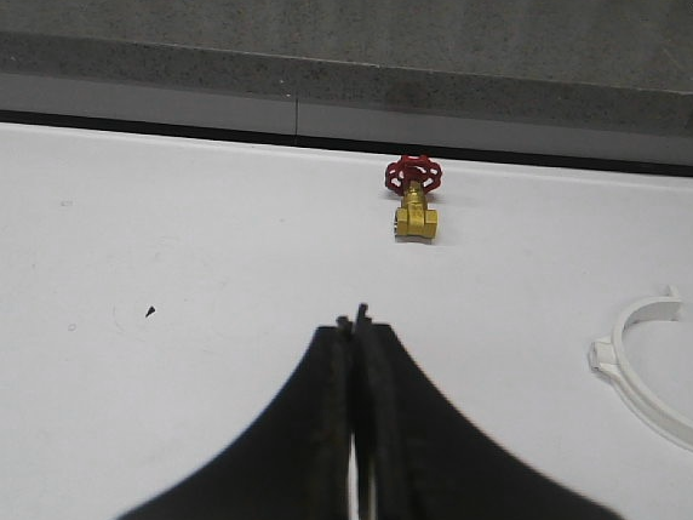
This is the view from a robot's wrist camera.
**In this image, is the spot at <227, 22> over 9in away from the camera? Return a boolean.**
True

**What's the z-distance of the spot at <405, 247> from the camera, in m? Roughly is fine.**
0.50

